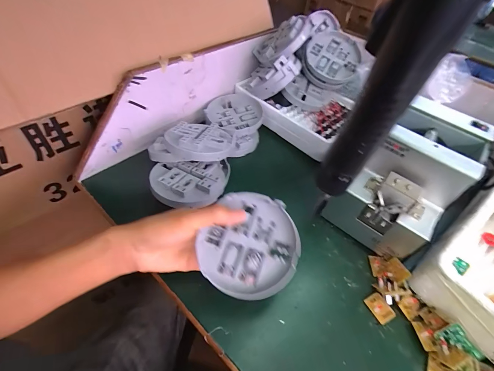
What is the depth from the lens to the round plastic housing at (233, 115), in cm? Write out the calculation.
Edge pixels: (204, 115), (262, 115)
Real span parallel to the image plane ≈ 10.9 cm
Span in the image = 262 - 204 = 58 px
Focal length ≈ 260 px
Depth = focal length × real span / span in the image = 260 × 10.9 / 58 = 48.9 cm
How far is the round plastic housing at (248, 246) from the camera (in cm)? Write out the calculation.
Edge pixels: (248, 191), (248, 300)
Real span parallel to the image plane ≈ 11.6 cm
Span in the image = 300 - 191 = 109 px
Depth = focal length × real span / span in the image = 260 × 11.6 / 109 = 27.7 cm
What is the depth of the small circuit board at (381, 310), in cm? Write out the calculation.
Edge pixels: (370, 294), (389, 321)
Real span parallel to the image plane ≈ 4.0 cm
Span in the image = √((389 - 370)² + (321 - 294)²) = 33 px
Depth = focal length × real span / span in the image = 260 × 4.0 / 33 = 31.5 cm
